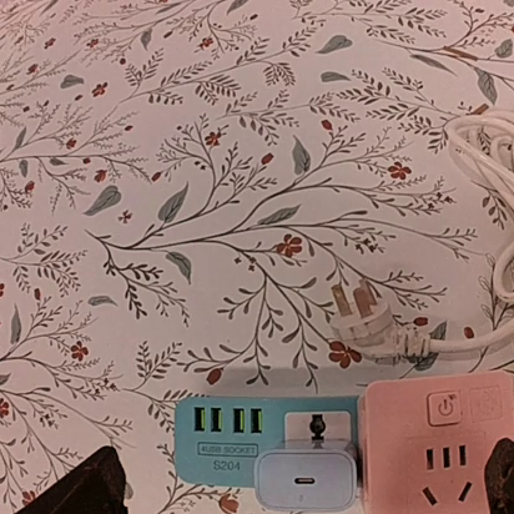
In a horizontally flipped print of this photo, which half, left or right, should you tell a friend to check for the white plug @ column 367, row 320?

Left.

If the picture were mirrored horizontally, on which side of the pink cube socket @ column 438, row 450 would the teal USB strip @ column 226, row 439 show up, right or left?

Right.

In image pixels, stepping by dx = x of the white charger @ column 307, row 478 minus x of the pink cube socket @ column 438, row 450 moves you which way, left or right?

Left.

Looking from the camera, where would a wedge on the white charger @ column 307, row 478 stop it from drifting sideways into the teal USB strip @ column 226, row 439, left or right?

Left.

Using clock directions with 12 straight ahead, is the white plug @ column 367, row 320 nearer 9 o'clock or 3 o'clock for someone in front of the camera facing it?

9 o'clock.

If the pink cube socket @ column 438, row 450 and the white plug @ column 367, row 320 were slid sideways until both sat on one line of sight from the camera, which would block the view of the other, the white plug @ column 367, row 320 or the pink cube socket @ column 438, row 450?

The pink cube socket.

